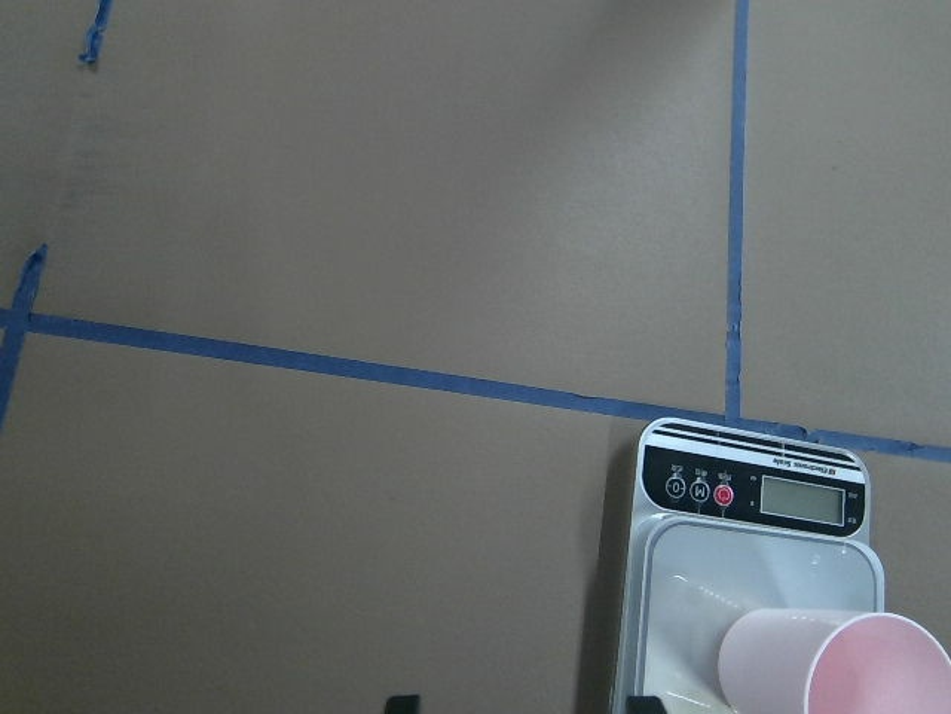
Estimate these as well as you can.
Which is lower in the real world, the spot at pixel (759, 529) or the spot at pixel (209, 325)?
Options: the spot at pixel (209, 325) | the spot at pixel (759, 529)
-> the spot at pixel (209, 325)
